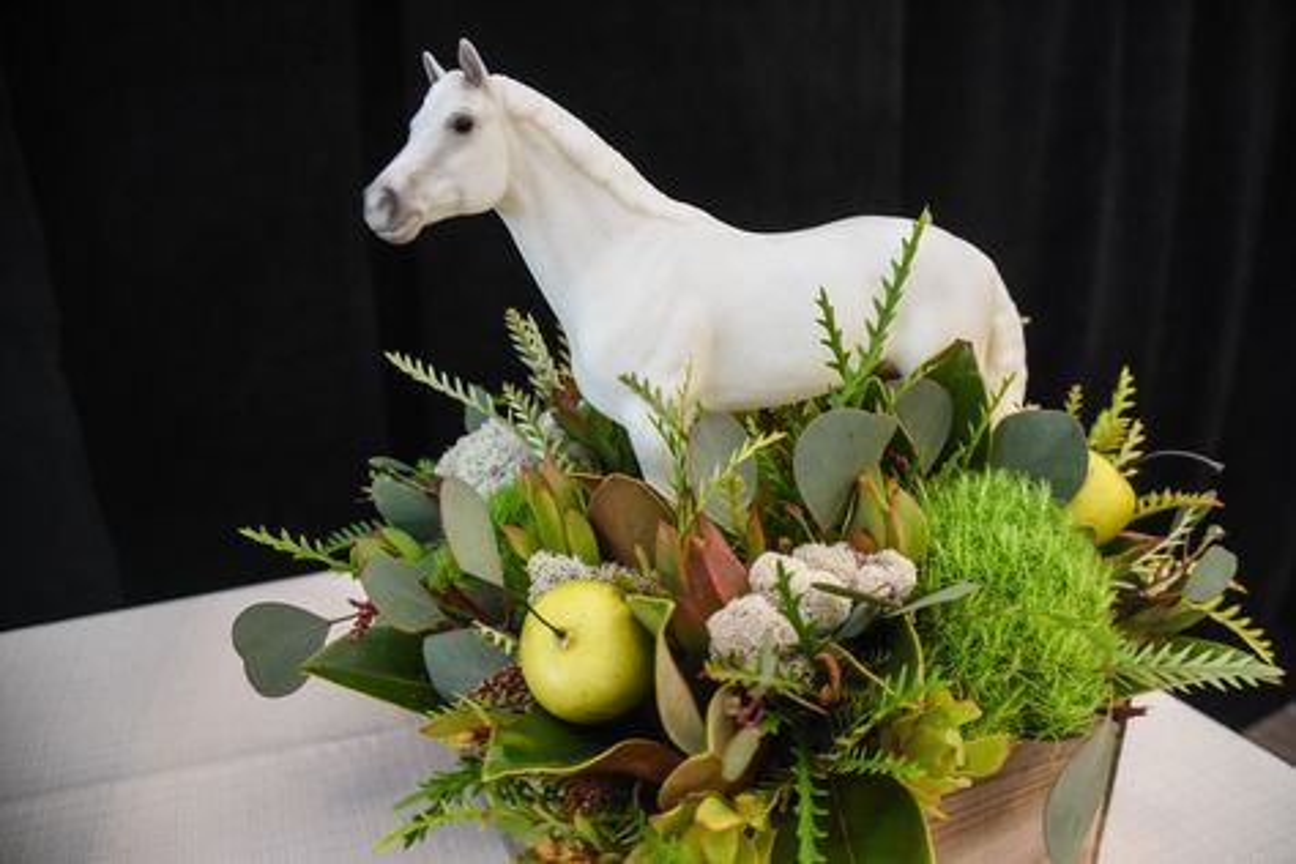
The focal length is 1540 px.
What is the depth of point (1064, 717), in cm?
61.8
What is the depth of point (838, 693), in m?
0.59
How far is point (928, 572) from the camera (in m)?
0.63
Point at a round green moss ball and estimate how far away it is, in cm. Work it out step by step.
Location: (1015, 605)
Edge pixels: (972, 471), (1059, 736)
Span in the image = sqrt((1059 - 972)^2 + (736 - 471)^2) = 279 px
Physical span: about 11.1 cm
Distance from the camera = focal length * physical span / span in the image = 1540 * 11.1 / 279 = 61.3 cm
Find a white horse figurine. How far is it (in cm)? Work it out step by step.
Location: (676, 261)
Edge pixels: (392, 162), (1021, 386)
Span in the image = sqrt((1021 - 392)^2 + (386 - 162)^2) = 668 px
Physical span: about 31.3 cm
Distance from the camera = focal length * physical span / span in the image = 1540 * 31.3 / 668 = 72.2 cm
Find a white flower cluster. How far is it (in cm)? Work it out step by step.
Location: (813, 602)
Edge pixels: (712, 635), (903, 556)
Span in the image = sqrt((903 - 712)^2 + (635 - 556)^2) = 207 px
Physical span: about 8.0 cm
Distance from the camera = focal length * physical span / span in the image = 1540 * 8.0 / 207 = 59.5 cm
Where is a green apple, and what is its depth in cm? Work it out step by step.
Location: (586, 652)
Edge pixels: (559, 586), (611, 717)
Span in the image = sqrt((611 - 559)^2 + (717 - 586)^2) = 141 px
Physical span: about 5.5 cm
Distance from the camera = focal length * physical span / span in the image = 1540 * 5.5 / 141 = 60.1 cm
